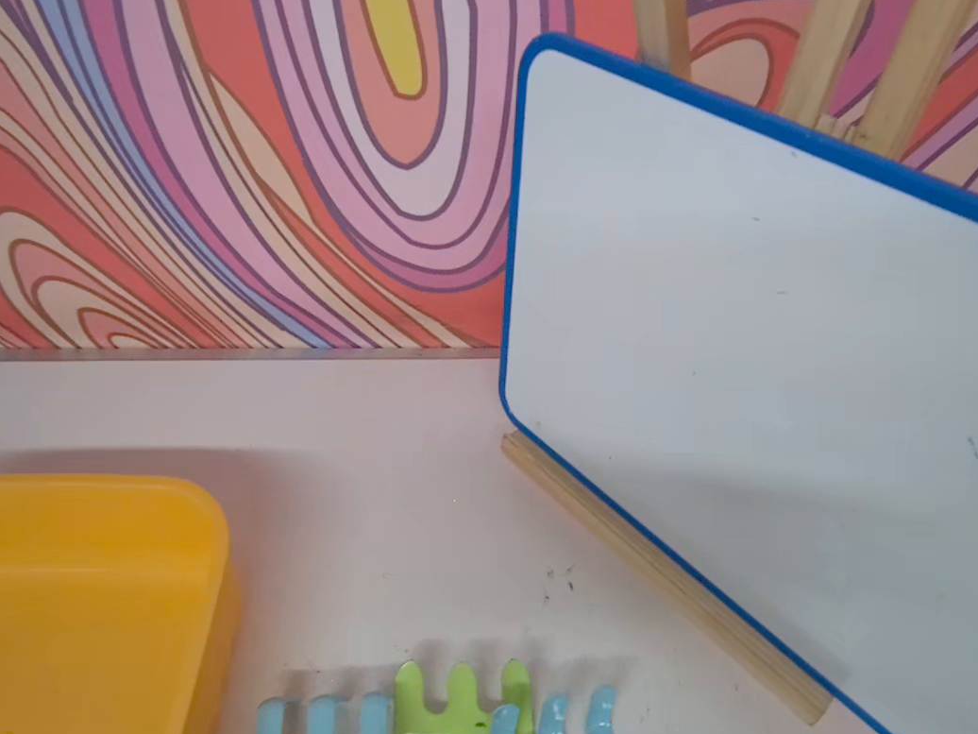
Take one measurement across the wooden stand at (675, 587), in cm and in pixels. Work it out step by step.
True span ~ 22.0 cm
Edge pixels: (502, 439), (823, 714)
Apparent span = sqrt((823 - 502)**2 + (714 - 439)**2) = 423 px
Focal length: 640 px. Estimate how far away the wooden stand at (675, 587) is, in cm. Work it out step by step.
Distance from the camera = focal length * true span / apparent span = 640 * 22.0 / 423 = 33.3 cm
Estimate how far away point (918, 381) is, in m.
0.212
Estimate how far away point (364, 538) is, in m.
0.406
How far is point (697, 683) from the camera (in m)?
0.350
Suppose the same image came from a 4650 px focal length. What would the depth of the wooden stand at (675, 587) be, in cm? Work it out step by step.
Distance from the camera = focal length * true span / apparent span = 4650 * 22.0 / 423 = 241.8 cm
